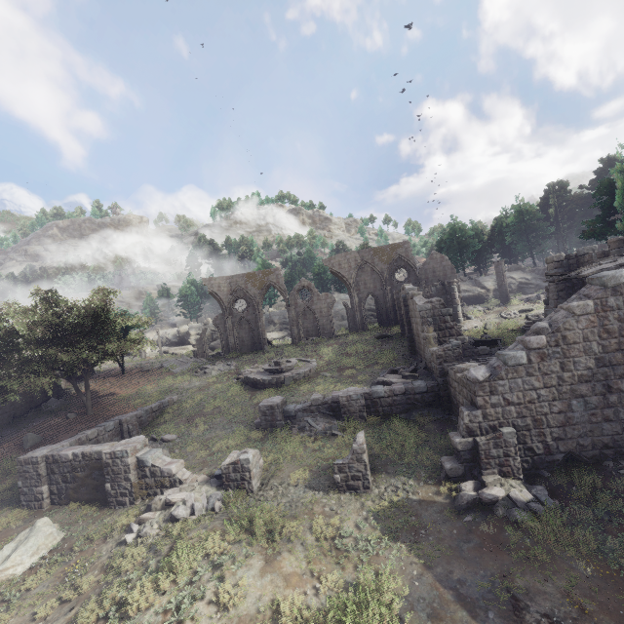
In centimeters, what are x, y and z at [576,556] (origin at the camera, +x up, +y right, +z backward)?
(-649, 704, -830)

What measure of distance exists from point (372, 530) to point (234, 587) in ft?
15.0

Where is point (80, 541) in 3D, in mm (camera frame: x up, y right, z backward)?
(-8757, -8831, -11898)

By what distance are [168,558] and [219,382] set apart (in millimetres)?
18764

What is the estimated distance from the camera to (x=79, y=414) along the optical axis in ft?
81.6

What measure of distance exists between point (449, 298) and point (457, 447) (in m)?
20.6

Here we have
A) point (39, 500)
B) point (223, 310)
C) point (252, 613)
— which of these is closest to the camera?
point (252, 613)

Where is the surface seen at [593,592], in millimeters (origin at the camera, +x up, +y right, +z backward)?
(-6644, 6667, -7395)

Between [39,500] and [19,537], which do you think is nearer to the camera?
[19,537]

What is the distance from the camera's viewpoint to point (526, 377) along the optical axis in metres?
11.3

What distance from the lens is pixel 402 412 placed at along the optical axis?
16750 millimetres

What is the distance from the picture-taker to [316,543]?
9.69m

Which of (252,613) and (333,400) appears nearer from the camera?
(252,613)

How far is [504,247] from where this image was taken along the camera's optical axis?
58406 millimetres

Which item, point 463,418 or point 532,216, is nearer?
point 463,418

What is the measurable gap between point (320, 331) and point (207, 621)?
31.0 meters

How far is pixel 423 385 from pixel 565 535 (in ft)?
27.4

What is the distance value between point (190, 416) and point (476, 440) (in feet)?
58.5

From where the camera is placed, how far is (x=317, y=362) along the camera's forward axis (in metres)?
28.4

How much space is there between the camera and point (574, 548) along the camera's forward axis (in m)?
8.44

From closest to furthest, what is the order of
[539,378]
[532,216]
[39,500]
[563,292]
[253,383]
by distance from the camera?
[539,378], [39,500], [563,292], [253,383], [532,216]

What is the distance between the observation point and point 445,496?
36.5 feet

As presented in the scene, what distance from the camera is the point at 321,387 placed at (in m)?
22.3
